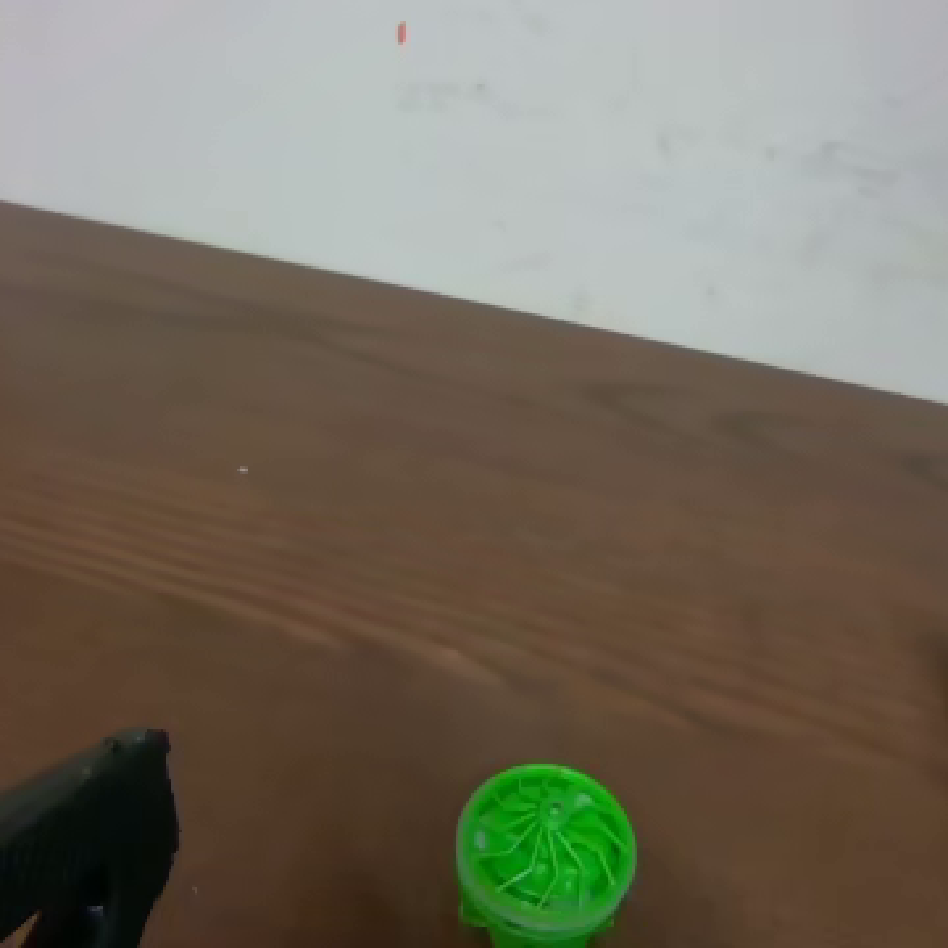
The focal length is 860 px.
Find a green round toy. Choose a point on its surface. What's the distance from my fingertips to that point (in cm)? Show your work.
Where the fingertips would meet: pixel (562, 778), depth ≈ 9.5 cm
Green round toy: pixel (543, 825), depth ≈ 24.4 cm
Ahead = object depth - fingertip depth = 24.4 - 9.5 = 14.9 cm
Right of the fingertips ≈ -0.7 cm
Down from the fingertips ≈ 6.6 cm
Distance = √(ahead² + right² + down²) = √(14.9² + (-0.7)² + 6.6²) = 16.3 cm
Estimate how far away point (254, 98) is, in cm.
55.9
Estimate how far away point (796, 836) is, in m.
0.29
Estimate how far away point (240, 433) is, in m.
0.43
